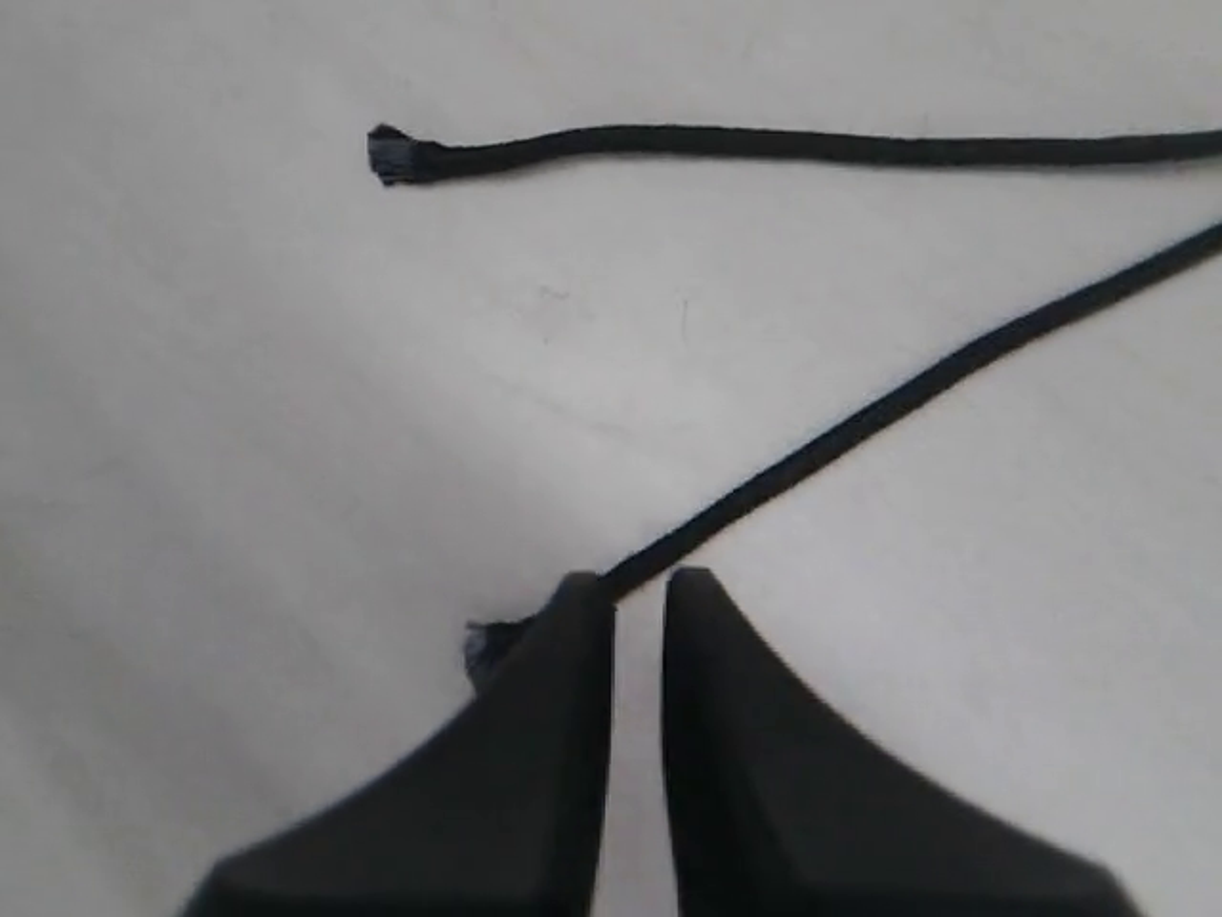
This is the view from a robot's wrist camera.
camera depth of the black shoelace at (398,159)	252 millimeters
